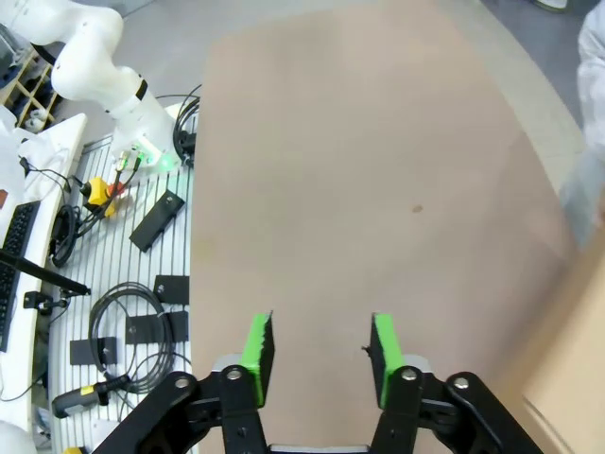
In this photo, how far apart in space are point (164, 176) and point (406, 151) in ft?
1.905

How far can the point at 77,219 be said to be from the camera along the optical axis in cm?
74.5

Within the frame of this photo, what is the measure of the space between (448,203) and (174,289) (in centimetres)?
53.2

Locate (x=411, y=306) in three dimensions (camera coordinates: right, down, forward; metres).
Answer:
(0.141, 0.092, 0.426)

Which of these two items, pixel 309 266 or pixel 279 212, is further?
pixel 279 212

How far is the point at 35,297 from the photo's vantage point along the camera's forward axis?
2.165 ft

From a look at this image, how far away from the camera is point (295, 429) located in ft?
1.285

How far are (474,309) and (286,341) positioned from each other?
253mm

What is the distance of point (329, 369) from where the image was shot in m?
0.415

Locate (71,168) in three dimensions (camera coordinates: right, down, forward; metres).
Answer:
(-0.700, -0.204, 0.853)

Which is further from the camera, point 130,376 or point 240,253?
point 130,376

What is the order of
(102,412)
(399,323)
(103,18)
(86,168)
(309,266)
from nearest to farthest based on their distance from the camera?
(399,323) → (309,266) → (103,18) → (102,412) → (86,168)

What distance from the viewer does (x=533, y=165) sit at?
1.518ft

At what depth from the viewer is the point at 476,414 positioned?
7.9cm

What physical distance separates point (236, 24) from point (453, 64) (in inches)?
91.37

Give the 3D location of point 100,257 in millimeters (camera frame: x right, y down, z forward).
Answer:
(-502, 52, 745)

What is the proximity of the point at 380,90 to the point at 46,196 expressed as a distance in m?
0.924

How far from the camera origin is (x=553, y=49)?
1.673 m

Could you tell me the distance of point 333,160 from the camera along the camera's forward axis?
0.539 meters

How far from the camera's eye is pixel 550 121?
1462 mm

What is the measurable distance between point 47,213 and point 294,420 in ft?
2.771

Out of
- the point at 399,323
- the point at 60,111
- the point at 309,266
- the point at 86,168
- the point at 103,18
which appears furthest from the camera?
the point at 60,111

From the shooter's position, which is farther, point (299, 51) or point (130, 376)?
point (299, 51)
